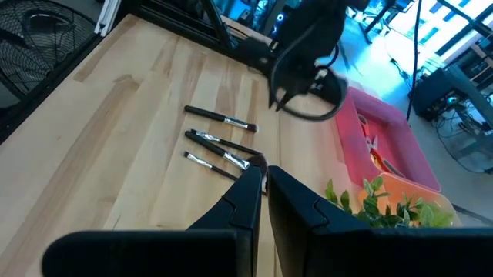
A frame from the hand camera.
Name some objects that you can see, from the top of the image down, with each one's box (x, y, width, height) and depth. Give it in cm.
- black fan: [0, 0, 95, 95]; 89.4 cm
- pink plastic bin: [335, 87, 106, 105]; 65.8 cm
- black makeup brush: [184, 105, 75, 27]; 45.3 cm
- red scissors: [358, 114, 47, 64]; 59.3 cm
- black makeup brush: [191, 129, 71, 26]; 42.2 cm
- black makeup brush: [185, 131, 65, 39]; 42.0 cm
- orange plastic bin: [358, 172, 104, 55]; 48.0 cm
- green plant: [325, 176, 128, 52]; 33.2 cm

